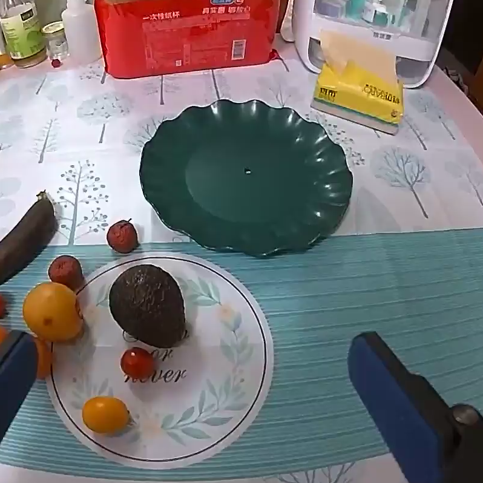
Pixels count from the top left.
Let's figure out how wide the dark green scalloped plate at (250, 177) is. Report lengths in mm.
It measures about 237 mm.
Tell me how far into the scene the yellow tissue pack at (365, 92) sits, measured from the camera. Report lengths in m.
The yellow tissue pack at (365, 92) sits about 0.451 m away.
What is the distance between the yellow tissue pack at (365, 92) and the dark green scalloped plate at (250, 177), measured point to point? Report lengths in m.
Around 0.219 m.
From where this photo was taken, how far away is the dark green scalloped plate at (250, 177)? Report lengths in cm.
Around 41.6 cm.
